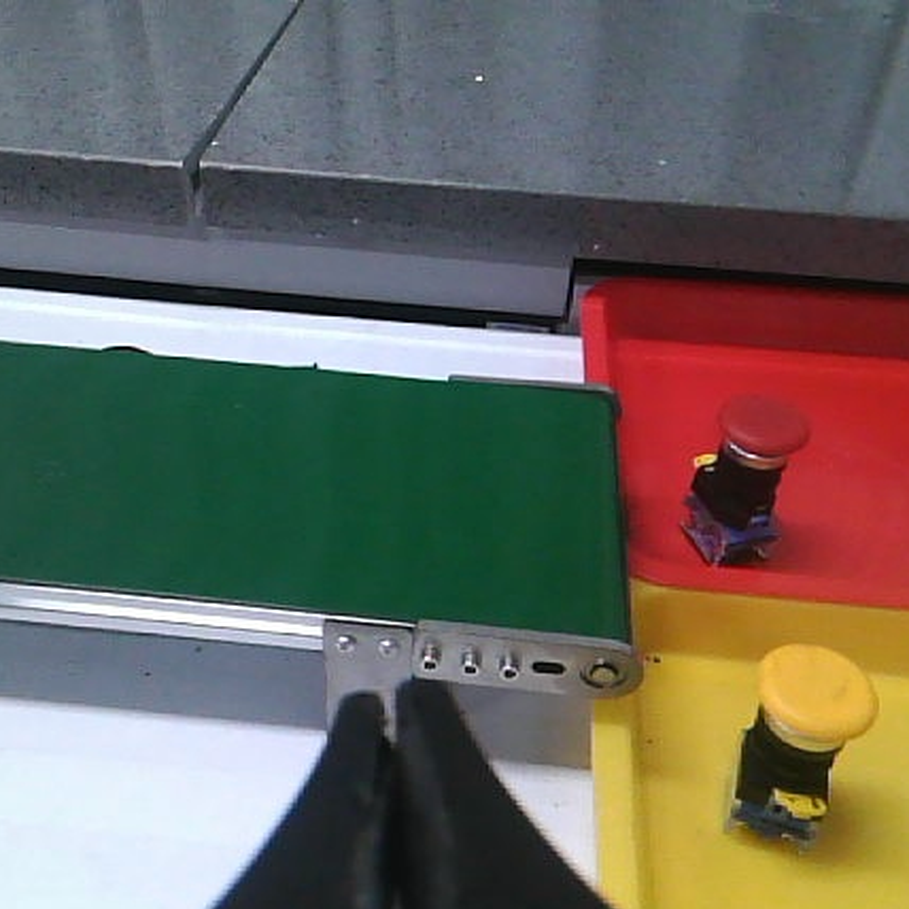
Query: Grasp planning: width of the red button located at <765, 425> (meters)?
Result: 0.04 m
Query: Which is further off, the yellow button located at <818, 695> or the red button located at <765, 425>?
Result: the red button
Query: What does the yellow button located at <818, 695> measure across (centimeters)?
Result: 4 cm
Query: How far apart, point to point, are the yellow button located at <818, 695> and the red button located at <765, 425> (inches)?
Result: 6 in
